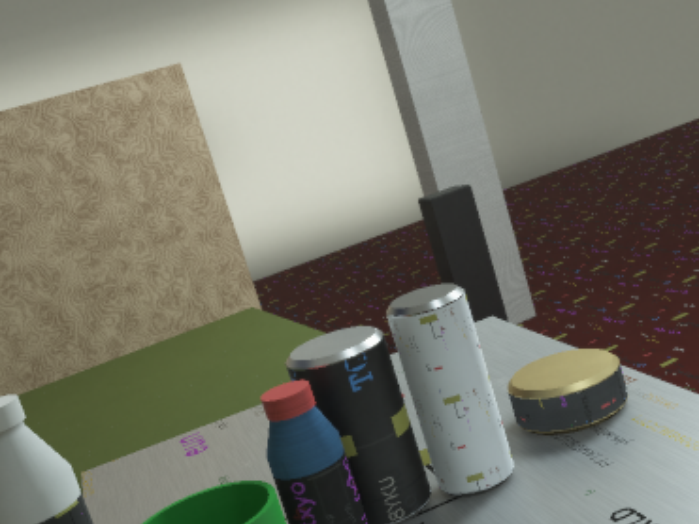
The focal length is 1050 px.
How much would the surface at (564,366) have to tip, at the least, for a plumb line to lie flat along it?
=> 90 degrees
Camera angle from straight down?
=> 80 degrees
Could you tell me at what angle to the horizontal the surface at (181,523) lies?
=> 89 degrees
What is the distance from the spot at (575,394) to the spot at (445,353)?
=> 120 mm
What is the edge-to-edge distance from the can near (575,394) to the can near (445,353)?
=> 39 mm
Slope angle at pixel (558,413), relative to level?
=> 90 degrees
